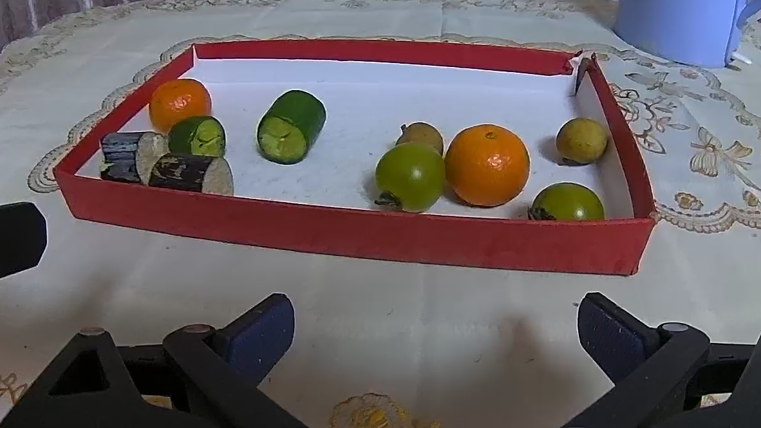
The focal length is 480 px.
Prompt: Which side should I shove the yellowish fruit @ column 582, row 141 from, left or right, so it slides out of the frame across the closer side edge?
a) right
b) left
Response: b

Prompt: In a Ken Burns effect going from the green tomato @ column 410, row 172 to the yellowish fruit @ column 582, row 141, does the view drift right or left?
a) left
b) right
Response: b

